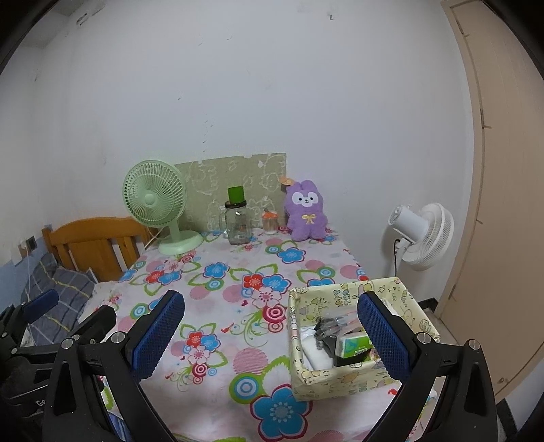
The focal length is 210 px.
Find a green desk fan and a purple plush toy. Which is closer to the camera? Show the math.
Green desk fan: pixel (153, 186), depth ≈ 53.1 cm
Purple plush toy: pixel (303, 204), depth ≈ 69.8 cm
Comparison: 53.1 < 69.8
Closer to the camera: green desk fan
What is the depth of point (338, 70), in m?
0.60
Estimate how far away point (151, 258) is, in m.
0.64
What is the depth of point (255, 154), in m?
0.73
